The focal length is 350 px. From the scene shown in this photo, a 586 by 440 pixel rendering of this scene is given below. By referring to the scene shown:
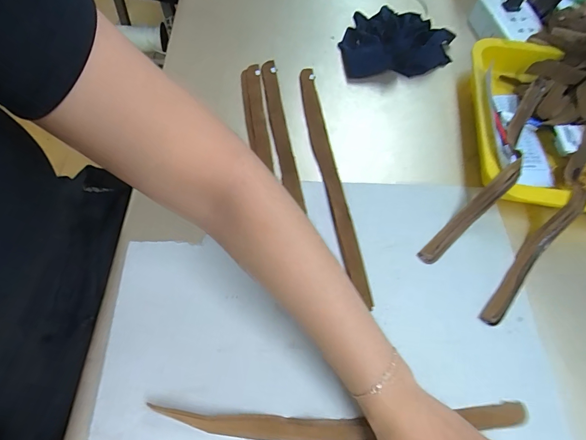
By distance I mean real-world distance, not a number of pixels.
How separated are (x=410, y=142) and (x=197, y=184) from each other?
0.30 metres

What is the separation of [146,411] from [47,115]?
0.783 ft

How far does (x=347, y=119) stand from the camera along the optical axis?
44.6 cm

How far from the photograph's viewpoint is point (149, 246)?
346 mm

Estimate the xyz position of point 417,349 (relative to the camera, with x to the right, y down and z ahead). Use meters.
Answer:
(0.115, 0.120, 0.331)

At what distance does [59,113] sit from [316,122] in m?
0.31

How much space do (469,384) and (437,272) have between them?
0.10 m

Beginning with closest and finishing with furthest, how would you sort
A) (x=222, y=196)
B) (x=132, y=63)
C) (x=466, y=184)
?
(x=132, y=63), (x=222, y=196), (x=466, y=184)

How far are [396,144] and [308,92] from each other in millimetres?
135

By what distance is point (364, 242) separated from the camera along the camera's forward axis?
37.7 centimetres

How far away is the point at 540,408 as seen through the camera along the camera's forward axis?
0.32 m

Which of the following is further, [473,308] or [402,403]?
[473,308]

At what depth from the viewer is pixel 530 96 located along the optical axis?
0.45 m

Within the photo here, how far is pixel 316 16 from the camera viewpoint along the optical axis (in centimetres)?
53.4

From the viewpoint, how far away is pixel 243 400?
0.30 m

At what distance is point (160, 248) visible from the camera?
1.138 ft

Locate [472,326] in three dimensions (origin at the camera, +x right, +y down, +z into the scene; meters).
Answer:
(0.173, 0.103, 0.344)

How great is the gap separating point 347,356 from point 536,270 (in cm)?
25.1

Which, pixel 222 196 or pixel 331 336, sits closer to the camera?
pixel 222 196

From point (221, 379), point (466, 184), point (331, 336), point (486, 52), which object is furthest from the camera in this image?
point (486, 52)

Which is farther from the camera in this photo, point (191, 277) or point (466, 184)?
point (466, 184)

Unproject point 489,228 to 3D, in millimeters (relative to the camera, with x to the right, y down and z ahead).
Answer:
(219, 9, 396)

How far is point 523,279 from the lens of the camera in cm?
37.2
